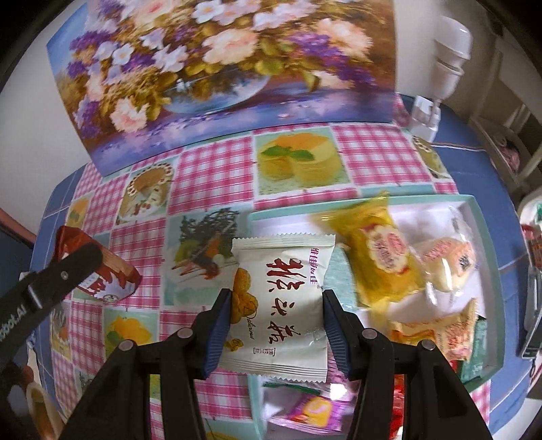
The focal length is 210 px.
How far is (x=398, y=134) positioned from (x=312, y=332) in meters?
0.326

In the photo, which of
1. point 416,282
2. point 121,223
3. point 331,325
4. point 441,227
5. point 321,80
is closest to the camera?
point 331,325

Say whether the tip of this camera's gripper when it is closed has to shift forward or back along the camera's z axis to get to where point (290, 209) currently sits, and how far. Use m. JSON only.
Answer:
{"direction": "forward", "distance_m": 0.073}

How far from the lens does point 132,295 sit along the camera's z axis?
0.221 metres

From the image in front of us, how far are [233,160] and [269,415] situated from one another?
31.7cm

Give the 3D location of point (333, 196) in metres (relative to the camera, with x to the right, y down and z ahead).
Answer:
(0.069, -0.049, 0.233)

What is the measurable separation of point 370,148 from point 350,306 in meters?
0.223

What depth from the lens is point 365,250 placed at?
0.160m

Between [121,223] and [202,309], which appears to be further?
[121,223]

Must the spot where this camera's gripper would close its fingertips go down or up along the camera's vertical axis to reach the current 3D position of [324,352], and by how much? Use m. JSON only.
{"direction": "down", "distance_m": 0.025}

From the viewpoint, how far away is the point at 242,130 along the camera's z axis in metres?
0.296

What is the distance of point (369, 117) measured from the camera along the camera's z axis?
271mm

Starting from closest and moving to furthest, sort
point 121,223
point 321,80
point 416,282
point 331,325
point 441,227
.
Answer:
point 331,325 → point 416,282 → point 441,227 → point 321,80 → point 121,223

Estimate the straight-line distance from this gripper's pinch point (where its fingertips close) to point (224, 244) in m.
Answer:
0.119

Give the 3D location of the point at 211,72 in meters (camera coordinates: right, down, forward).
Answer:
(-0.090, -0.235, 0.216)

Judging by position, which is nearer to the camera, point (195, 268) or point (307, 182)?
point (195, 268)

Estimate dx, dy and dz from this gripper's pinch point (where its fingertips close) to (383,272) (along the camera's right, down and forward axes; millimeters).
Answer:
(87, -9, 20)

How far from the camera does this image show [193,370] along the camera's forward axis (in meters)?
0.062

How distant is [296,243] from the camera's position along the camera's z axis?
0.394 ft

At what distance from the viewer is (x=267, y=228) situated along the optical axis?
0.731ft

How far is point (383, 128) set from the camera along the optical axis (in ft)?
0.887

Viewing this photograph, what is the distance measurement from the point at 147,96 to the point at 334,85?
28.8 cm

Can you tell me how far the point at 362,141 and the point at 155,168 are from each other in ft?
1.111

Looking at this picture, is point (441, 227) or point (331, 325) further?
point (441, 227)

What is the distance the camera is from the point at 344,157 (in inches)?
10.00

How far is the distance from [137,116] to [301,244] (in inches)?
13.77

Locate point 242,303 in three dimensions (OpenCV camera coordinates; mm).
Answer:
(-17, 35, 109)
